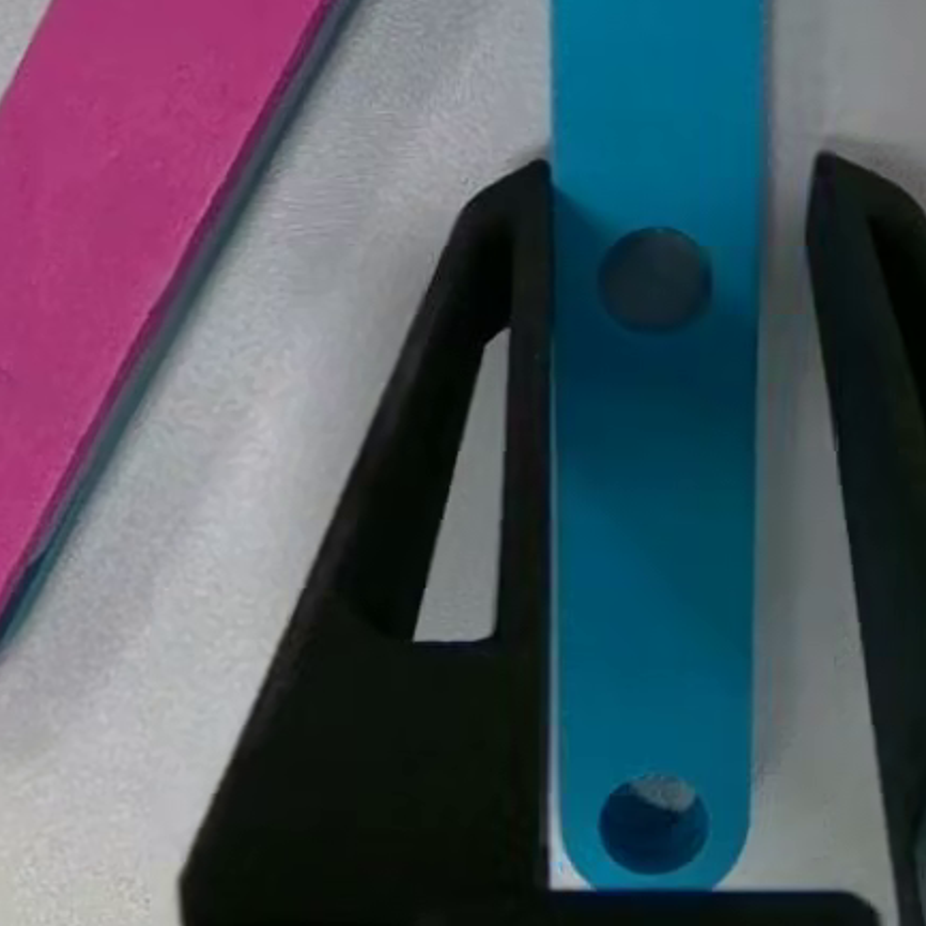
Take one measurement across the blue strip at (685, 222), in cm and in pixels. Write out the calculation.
Physical size ≈ 1.8 cm
Endpoints: (557, 222), (764, 222)
Size in pixels = 764 - 557 = 207 px
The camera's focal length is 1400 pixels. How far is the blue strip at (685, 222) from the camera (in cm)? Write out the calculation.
Distance = focal length × physical size / size in pixels = 1400 × 1.8 / 207 = 12.2 cm
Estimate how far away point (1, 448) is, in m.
0.12
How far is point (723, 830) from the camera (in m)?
0.13
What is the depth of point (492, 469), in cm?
12.9
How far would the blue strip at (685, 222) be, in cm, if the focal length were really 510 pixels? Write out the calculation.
Distance = focal length × physical size / size in pixels = 510 × 1.8 / 207 = 4.4 cm
